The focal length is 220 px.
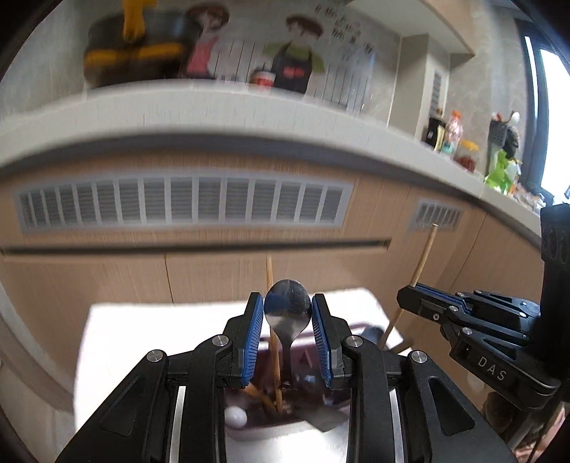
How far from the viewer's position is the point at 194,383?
5.3cm

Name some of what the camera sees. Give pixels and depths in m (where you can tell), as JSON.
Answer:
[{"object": "wooden chopstick", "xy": [270, 281]}, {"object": "metal spoon", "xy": [288, 313], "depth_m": 0.108}, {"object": "purple utensil holder", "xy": [264, 432]}]

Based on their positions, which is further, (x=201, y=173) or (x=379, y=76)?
(x=379, y=76)

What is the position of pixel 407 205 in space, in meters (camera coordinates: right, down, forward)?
(0.257, -0.074, 0.409)

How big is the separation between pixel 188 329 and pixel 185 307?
0.05 meters

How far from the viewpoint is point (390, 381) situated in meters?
0.06

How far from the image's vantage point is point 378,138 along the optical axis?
0.28 m

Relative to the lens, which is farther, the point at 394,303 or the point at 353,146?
the point at 394,303

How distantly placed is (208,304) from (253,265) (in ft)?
0.36

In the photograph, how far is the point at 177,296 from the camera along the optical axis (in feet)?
1.09

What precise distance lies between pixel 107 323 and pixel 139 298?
0.259 feet

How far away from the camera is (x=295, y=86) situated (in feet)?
2.30

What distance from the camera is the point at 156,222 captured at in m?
0.26

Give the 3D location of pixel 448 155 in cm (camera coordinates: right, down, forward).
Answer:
(67.8, -35.5, 67.4)

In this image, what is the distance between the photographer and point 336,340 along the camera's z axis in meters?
0.08

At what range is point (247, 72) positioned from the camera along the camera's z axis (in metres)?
0.62

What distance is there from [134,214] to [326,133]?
27.8 cm

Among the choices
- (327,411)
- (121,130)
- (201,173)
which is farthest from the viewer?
(201,173)
